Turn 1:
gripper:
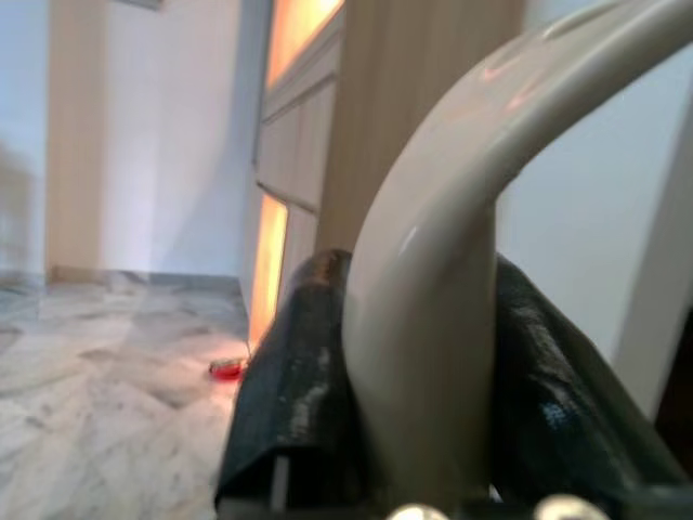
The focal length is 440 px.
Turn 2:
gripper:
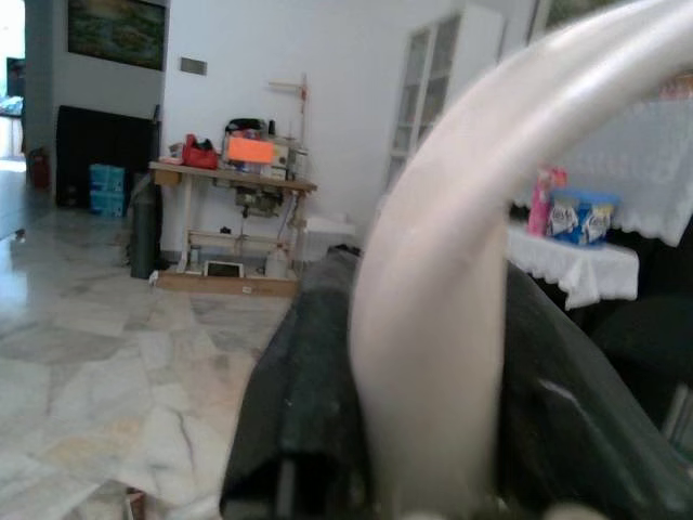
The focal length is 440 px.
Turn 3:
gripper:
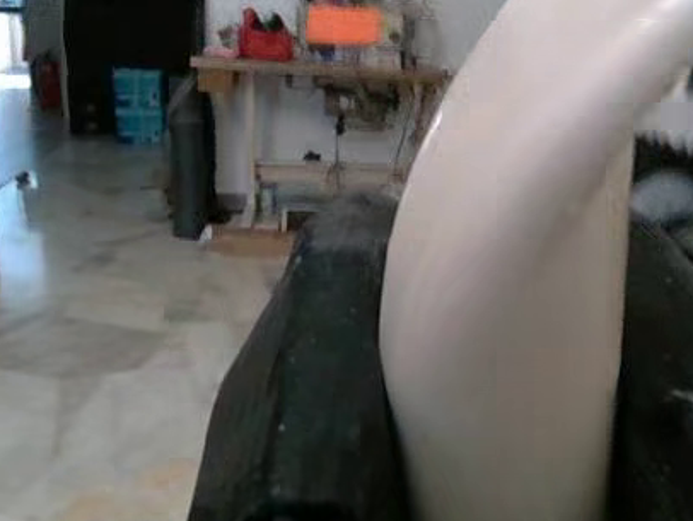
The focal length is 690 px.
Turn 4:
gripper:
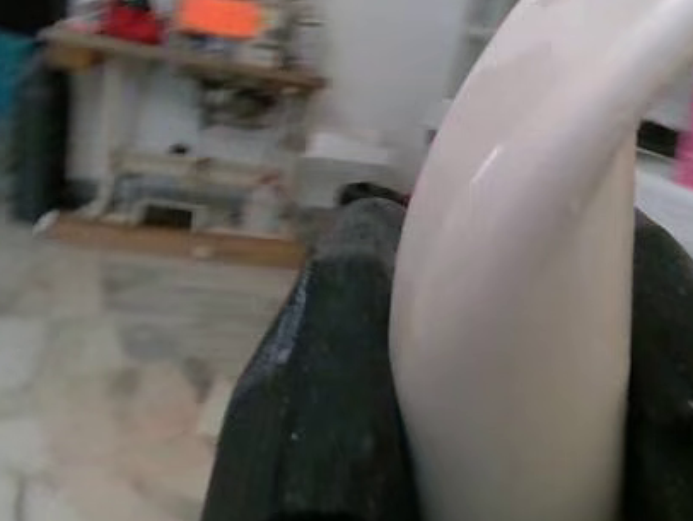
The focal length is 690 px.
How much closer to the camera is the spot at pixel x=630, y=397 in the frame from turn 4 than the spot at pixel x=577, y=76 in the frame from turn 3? 2.1 centimetres
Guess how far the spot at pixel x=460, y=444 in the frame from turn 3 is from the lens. 6.4 centimetres
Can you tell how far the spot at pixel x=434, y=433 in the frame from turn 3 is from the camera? 6.5 centimetres
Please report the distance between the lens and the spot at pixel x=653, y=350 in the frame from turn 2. 87.0 centimetres
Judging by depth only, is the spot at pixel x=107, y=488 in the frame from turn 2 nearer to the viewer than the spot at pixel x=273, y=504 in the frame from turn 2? no
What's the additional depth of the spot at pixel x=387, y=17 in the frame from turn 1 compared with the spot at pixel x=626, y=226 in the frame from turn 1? 12.2 centimetres
